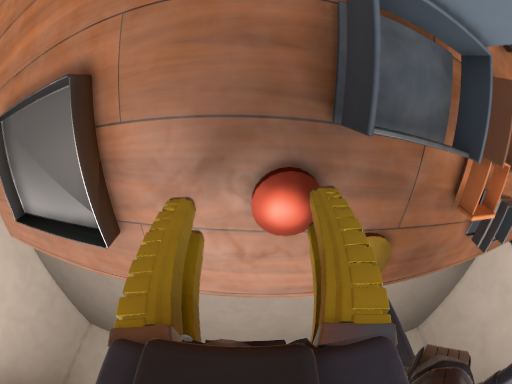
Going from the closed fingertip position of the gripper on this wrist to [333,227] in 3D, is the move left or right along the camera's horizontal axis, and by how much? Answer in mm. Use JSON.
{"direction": "right", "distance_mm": 41}

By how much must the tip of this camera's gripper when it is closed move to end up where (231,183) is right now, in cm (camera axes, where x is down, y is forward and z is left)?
(-2.9, 4.7, 2.1)

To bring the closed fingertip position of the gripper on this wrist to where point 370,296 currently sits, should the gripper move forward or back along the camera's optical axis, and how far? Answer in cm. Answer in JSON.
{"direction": "back", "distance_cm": 9.1}

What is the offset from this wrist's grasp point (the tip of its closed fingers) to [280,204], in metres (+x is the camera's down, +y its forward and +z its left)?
(-0.010, 0.034, -0.024)

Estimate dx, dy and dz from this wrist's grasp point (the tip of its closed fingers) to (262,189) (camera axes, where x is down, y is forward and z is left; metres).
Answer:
(-0.023, 0.034, -0.008)

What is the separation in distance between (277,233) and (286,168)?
0.067 meters

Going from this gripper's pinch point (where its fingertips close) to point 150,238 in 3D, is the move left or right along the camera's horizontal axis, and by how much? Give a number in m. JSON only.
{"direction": "left", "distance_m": 0.054}

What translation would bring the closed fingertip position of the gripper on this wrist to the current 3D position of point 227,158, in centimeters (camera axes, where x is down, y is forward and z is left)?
(-5.2, 3.6, 2.4)

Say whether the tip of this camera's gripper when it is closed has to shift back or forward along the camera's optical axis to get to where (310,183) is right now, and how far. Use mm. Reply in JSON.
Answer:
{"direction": "forward", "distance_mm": 31}

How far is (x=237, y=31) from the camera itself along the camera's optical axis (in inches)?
5.12

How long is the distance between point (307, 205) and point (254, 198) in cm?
4.9

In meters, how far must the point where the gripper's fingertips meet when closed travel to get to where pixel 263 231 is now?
0.076

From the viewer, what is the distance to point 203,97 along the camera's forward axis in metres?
0.156

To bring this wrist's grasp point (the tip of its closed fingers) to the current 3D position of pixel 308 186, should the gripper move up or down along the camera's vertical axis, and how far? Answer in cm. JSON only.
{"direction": "up", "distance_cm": 2.6}

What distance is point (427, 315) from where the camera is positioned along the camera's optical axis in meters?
2.332

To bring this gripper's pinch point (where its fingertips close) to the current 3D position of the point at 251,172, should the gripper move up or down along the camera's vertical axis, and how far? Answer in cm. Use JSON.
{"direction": "up", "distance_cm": 3.9}

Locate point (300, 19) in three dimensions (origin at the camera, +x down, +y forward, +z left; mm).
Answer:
(-148, 124, -38)

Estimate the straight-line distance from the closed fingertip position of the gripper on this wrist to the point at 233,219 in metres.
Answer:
0.069

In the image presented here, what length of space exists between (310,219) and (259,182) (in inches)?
2.43

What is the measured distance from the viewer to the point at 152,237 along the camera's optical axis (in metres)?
0.096
